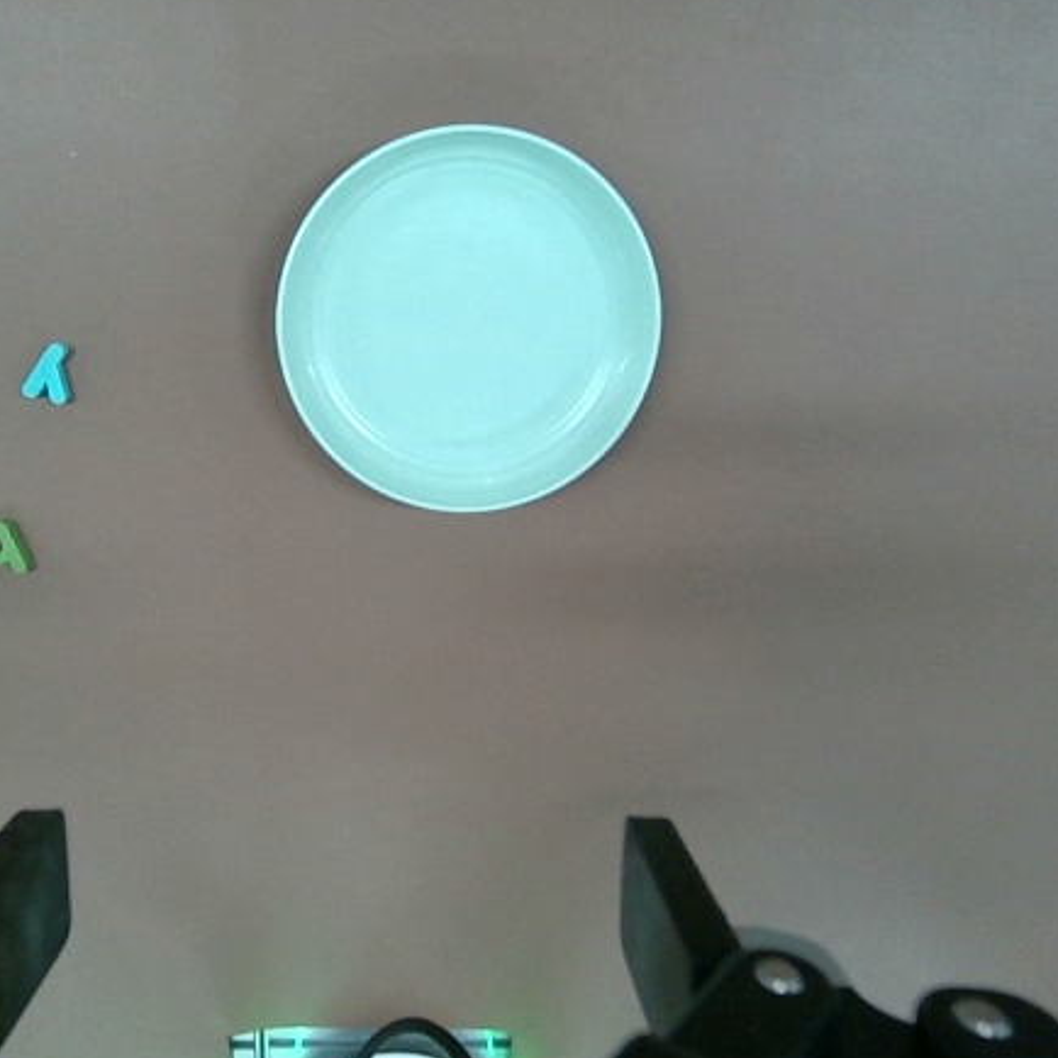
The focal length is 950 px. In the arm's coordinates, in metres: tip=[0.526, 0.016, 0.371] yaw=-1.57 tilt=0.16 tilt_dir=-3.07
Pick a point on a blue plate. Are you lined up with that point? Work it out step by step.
Blue plate: at (466, 320)
Spot straight below the gripper: (380, 421)
Offset right in the picture ~ 0.047 m
Offset up in the picture ~ 0.054 m
Picture right, in the arm's axes = (cos(yaw), sin(yaw)) = (cos(-1.57), sin(-1.57)) = (0.001, -1.000)
Picture up, in the arm's axes = (-sin(yaw), cos(yaw)) = (1.000, 0.001)
Move = offset right * picture right + offset up * picture up = 0.047 * (0.001, -1.000) + 0.054 * (1.000, 0.001) = (0.054, -0.047) m
Target = tip + move = (0.526, 0.016) + (0.054, -0.047) = (0.580, -0.031) m
Length of the move = sqrt(0.054**2 + (-0.047)**2) = 0.072 m
Lined up (within 0.02 m)? 0.072 >= 0.02, so no
